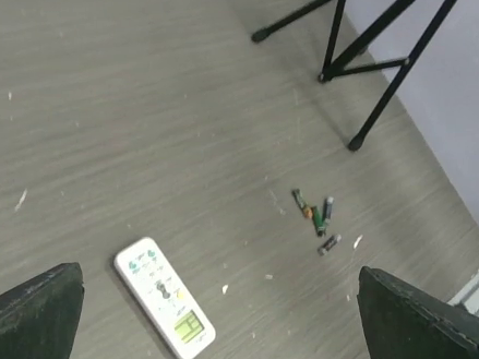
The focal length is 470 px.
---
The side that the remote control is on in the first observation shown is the left.
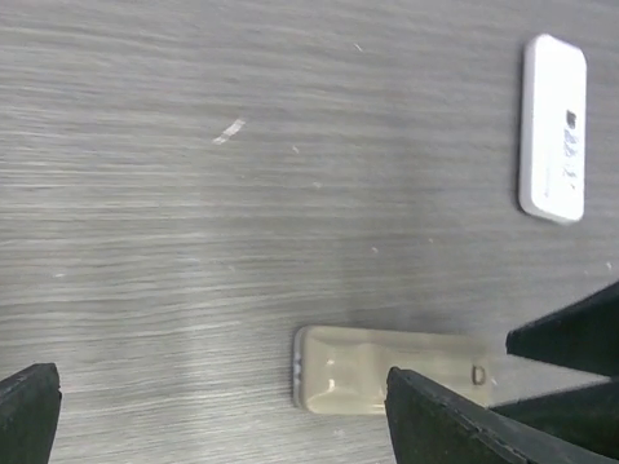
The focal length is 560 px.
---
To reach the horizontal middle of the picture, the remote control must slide left.
